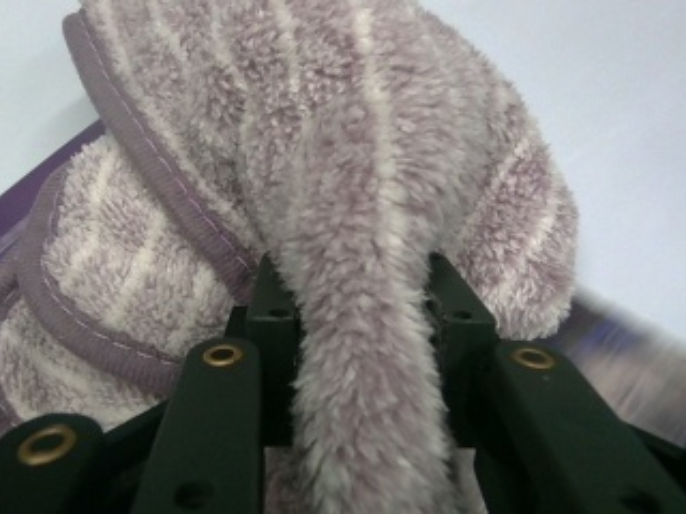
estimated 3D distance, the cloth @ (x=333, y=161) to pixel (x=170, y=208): 49 millimeters
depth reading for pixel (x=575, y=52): 185 millimeters
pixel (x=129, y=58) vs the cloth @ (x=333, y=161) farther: pixel (x=129, y=58)
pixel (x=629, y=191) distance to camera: 155 millimeters
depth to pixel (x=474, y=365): 75 millimeters
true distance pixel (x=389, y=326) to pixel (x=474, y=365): 16 millimeters
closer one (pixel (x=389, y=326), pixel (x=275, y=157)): pixel (x=389, y=326)
